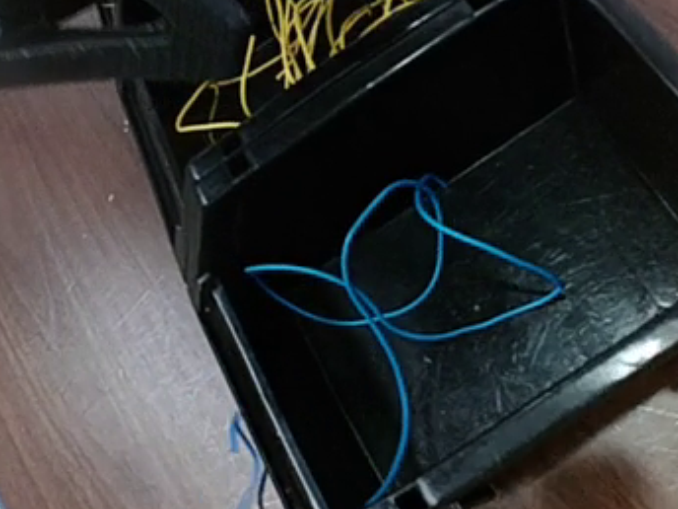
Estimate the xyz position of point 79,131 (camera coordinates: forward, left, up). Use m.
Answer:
(0.360, 0.150, 0.068)

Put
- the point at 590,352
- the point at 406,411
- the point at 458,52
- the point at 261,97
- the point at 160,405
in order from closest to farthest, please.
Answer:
the point at 458,52, the point at 590,352, the point at 406,411, the point at 160,405, the point at 261,97

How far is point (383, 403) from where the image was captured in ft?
0.801

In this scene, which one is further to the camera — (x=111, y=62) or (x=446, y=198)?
(x=446, y=198)

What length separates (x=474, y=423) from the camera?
22.8 centimetres

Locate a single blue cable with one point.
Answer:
[408, 289]

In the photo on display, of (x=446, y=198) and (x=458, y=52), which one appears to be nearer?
(x=458, y=52)

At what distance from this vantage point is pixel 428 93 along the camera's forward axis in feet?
0.681

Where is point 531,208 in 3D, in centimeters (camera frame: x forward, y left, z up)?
(24.2, -7.2, 1.7)

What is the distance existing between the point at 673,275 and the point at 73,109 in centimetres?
32.8

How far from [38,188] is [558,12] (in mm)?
297

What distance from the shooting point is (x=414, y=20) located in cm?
19.4

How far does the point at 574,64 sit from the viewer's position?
8.91 inches

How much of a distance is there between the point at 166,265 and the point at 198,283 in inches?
2.96

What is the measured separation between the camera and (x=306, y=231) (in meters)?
0.243

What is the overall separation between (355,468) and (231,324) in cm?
6.7

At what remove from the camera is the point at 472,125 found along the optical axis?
0.233 m

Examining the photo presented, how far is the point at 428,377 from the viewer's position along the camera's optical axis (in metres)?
0.240
